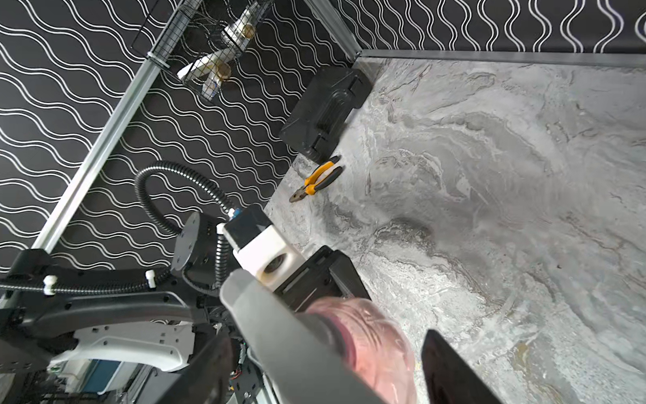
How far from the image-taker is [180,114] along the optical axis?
65.7cm

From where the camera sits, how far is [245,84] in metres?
0.711

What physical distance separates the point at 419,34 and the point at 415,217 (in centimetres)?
41.1

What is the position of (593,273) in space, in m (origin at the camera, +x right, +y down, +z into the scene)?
(0.304, 0.074, 0.302)

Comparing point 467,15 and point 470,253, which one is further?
point 467,15

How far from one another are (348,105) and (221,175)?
38.8 cm

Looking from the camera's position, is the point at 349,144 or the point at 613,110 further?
the point at 349,144

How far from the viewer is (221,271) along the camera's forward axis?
285 mm

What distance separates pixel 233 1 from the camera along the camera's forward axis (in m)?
0.619

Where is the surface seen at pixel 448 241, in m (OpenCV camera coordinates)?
(0.195, 0.056, 0.420)

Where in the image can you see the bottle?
(375, 347)

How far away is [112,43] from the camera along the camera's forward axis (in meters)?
0.545

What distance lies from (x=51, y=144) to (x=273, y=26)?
54.5 cm

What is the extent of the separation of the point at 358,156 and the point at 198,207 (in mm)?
455

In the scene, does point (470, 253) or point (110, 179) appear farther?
point (110, 179)

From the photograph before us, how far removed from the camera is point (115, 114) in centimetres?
56.6

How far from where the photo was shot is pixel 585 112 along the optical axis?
363mm

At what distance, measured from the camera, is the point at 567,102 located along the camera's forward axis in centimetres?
38.1
